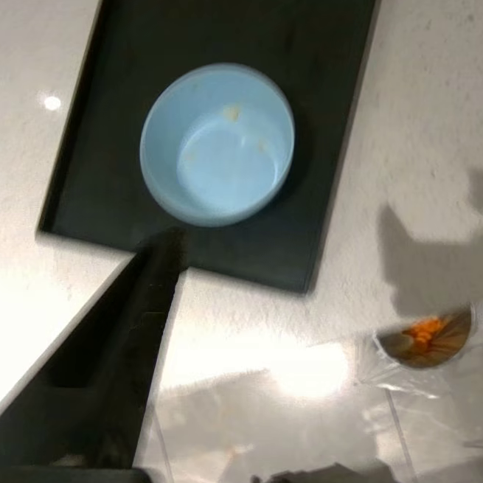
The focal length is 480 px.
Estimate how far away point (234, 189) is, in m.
0.42
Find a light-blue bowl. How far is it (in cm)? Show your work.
Pixel: (215, 144)
Opposite edges: (217, 64), (217, 226)
Size in the image = 226 - 64 = 162 px
Actual size ≈ 13.4 cm
Distance = focal length × actual size / size in the image = 480 × 13.4 / 162 = 39.7 cm
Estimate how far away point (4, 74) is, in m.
0.47
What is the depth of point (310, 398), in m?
1.22
